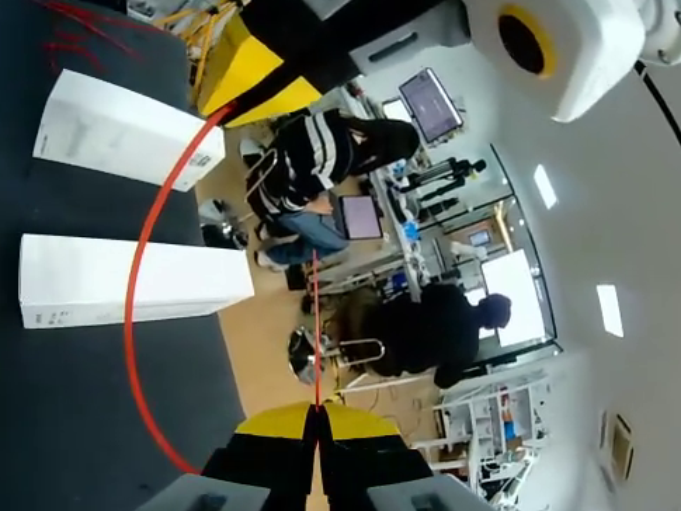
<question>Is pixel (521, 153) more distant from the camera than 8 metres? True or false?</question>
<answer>False.</answer>
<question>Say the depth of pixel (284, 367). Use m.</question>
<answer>1.58</answer>
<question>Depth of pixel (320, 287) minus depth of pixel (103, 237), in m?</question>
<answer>1.78</answer>
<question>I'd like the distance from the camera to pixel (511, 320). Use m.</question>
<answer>1.73</answer>
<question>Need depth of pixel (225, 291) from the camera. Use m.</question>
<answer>0.32</answer>
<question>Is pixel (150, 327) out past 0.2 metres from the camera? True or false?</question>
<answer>True.</answer>
